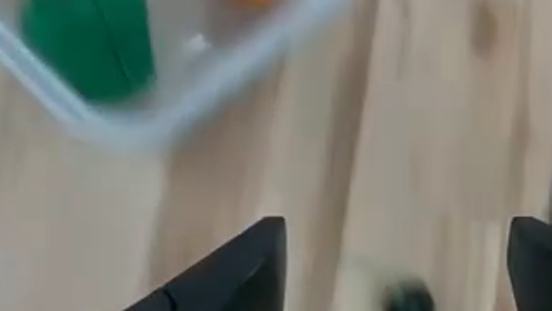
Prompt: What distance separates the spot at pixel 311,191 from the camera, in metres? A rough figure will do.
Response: 0.28 m

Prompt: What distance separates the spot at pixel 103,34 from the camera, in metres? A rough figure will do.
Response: 0.23 m

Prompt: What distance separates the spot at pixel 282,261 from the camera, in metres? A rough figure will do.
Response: 0.10 m

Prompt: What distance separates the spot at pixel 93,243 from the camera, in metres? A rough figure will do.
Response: 0.26 m

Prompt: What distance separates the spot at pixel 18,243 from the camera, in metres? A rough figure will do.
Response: 0.25 m

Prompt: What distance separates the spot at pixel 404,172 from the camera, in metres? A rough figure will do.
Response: 0.29 m

